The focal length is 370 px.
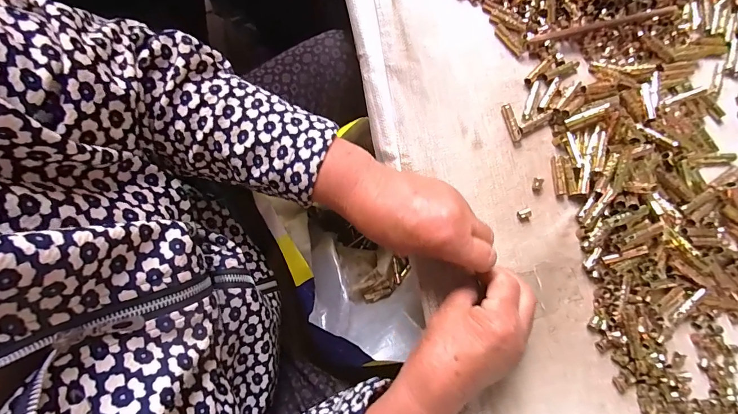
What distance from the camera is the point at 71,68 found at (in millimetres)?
223

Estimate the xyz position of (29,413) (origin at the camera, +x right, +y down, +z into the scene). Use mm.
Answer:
(-147, 89, 159)

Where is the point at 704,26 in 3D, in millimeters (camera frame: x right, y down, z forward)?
(378, -204, 416)

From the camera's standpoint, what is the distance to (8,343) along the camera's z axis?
16.9 centimetres

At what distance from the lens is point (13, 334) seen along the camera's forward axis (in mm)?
173

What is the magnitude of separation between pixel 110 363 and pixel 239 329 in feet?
0.361

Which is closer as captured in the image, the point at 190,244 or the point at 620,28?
the point at 190,244

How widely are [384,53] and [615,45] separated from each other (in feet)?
0.842

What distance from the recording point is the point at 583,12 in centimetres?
39.2

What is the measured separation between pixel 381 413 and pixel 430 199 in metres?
0.162

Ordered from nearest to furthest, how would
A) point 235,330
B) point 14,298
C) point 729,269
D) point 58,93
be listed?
1. point 14,298
2. point 58,93
3. point 235,330
4. point 729,269

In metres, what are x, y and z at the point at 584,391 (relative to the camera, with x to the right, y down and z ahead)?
(0.189, 0.162, 0.324)

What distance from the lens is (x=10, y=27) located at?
212 mm

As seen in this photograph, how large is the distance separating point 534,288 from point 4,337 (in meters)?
0.360

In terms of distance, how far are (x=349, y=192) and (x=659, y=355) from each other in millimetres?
311

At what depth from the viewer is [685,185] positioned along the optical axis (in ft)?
1.167

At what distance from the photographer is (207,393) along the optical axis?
0.825ft

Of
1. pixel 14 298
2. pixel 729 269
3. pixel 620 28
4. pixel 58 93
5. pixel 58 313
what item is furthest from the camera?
pixel 620 28

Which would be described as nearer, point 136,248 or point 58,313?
point 58,313

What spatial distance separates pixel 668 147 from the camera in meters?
0.358

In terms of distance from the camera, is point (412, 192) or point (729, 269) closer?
point (412, 192)

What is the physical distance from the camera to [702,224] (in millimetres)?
349

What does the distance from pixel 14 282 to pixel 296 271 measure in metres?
0.219
